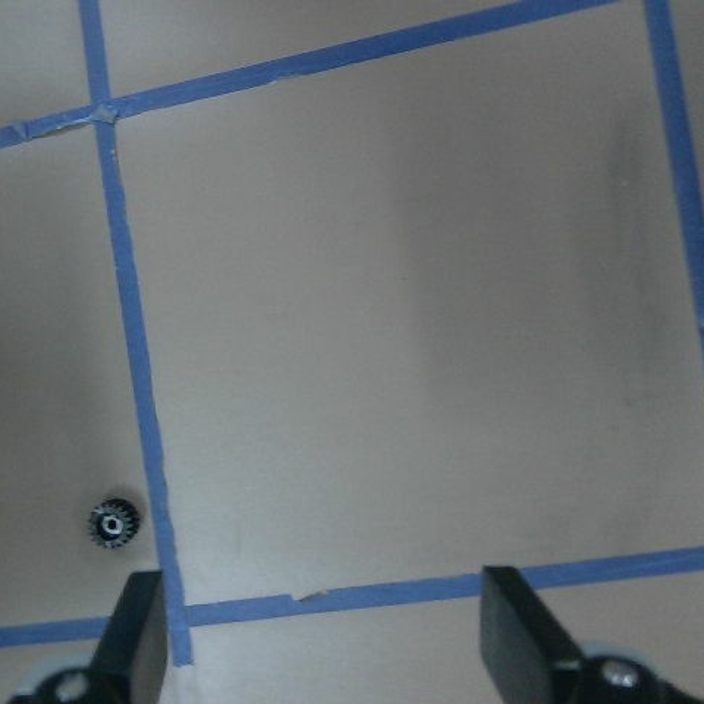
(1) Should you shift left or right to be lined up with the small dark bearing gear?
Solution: left
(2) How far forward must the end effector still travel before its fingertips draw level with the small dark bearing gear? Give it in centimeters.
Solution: 15.1
